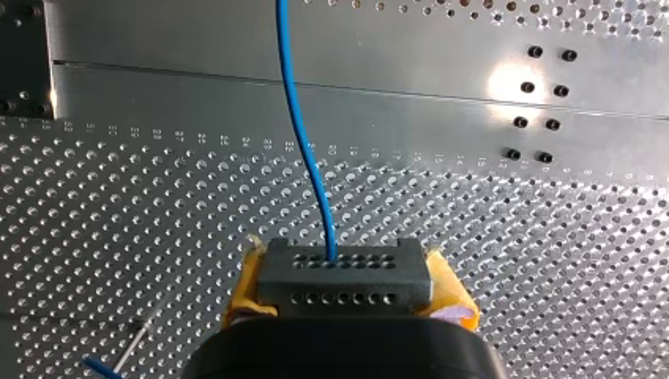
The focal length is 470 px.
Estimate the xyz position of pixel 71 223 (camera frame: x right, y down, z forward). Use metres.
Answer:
(-0.254, 0.020, 0.458)

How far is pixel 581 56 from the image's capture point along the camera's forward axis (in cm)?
41.3

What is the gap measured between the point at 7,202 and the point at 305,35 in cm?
32.2

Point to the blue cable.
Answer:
[303,135]

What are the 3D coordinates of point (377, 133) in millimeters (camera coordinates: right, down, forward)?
(38, -63, 433)

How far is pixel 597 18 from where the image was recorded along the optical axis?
0.404 meters

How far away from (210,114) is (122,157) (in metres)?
0.092

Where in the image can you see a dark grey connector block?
(346,273)

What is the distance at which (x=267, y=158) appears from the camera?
1.444 ft

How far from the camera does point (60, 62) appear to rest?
0.414 metres

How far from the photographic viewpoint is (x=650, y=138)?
0.436 metres

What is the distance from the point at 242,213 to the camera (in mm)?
457

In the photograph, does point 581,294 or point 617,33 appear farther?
point 581,294

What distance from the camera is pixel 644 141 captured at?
0.437 meters

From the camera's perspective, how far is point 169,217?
457mm

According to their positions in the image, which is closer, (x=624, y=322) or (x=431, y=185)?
(x=431, y=185)

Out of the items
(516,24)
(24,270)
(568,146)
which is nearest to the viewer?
(516,24)

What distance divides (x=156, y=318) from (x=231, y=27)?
11.69 inches

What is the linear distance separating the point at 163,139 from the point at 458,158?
0.891 feet
